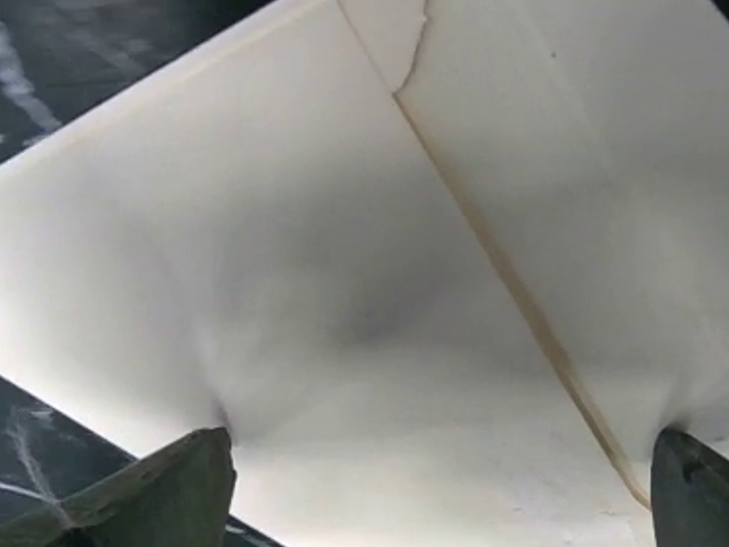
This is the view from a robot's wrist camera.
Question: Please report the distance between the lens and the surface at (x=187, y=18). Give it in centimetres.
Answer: It's about 9.6 cm away.

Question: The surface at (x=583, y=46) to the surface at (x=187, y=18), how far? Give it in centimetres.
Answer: They're about 4.2 cm apart.

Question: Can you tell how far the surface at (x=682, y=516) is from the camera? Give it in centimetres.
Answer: Roughly 11.7 cm.

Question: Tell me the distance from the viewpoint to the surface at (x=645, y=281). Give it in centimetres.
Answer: Roughly 11.2 cm from the viewpoint.

